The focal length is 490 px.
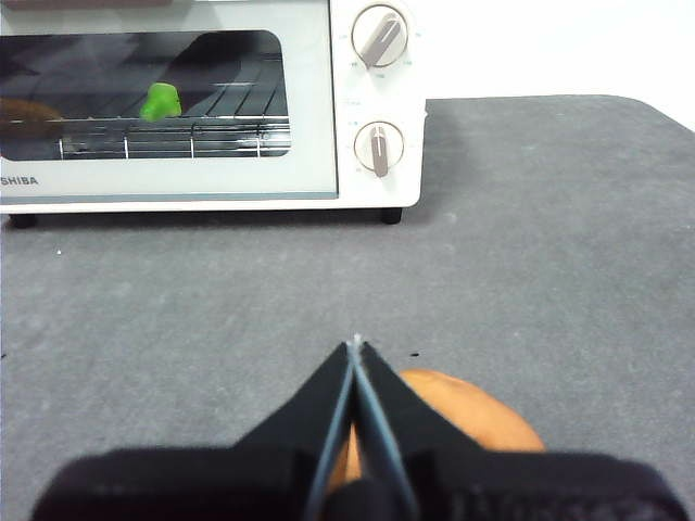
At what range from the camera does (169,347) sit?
0.298 meters

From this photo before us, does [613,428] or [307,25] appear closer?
[613,428]

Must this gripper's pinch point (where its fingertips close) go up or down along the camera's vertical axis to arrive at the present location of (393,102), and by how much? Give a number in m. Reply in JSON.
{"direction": "up", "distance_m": 0.136}

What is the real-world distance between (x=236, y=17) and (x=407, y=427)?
307mm

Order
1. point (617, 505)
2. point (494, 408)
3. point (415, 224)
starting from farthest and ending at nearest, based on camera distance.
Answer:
point (415, 224)
point (494, 408)
point (617, 505)

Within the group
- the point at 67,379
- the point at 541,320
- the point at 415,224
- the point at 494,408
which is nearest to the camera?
the point at 494,408

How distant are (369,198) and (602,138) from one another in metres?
0.351

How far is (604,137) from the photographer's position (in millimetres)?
583

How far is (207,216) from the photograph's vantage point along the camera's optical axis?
1.419 ft

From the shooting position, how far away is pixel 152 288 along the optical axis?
0.347 metres

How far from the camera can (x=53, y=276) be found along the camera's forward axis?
360mm

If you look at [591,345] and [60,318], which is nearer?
[591,345]

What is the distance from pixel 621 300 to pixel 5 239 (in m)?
0.474

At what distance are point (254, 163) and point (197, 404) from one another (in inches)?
7.40

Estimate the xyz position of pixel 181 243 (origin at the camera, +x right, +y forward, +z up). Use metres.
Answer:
(-0.141, 0.396, 0.012)

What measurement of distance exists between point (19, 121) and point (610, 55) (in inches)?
27.82

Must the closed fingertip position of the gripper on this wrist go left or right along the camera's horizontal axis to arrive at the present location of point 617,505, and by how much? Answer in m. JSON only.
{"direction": "right", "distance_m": 0.029}

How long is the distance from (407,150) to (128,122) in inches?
8.11

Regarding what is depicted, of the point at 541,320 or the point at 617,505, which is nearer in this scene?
the point at 617,505

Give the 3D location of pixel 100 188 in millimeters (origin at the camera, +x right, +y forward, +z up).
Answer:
(-199, 383, 55)

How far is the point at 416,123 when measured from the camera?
355 mm

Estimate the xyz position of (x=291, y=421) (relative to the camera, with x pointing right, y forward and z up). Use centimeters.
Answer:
(-1.1, 8.7, -2.9)

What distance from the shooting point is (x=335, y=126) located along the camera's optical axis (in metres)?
0.357

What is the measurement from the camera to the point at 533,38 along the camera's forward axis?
0.670 m

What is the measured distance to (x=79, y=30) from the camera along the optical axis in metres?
0.317

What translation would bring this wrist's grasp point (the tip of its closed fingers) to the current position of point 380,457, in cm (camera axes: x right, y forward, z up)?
(0.5, -4.4, -1.0)

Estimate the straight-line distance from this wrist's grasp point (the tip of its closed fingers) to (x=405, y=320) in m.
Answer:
0.188
